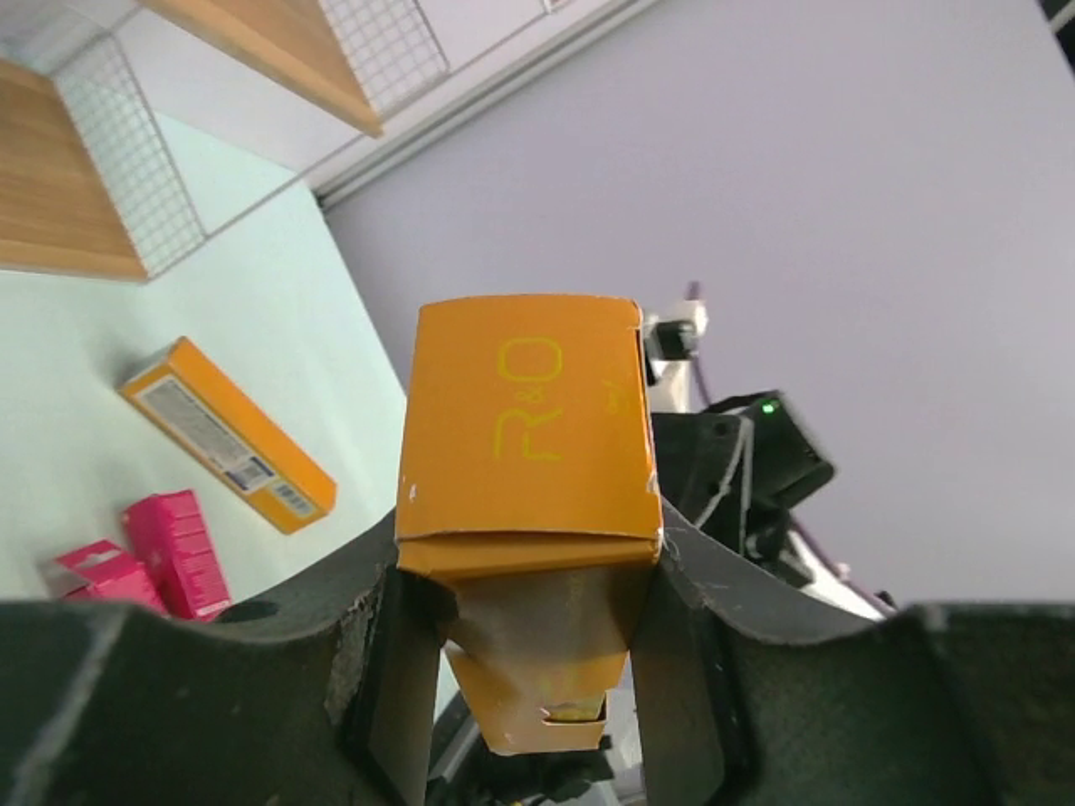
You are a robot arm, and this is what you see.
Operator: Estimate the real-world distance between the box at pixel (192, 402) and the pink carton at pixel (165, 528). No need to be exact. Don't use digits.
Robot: One hundred eight millimetres
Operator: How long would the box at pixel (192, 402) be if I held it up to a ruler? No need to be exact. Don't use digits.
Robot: One hundred eighty-six millimetres
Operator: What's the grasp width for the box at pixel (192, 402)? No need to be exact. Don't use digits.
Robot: Fifty-nine millimetres
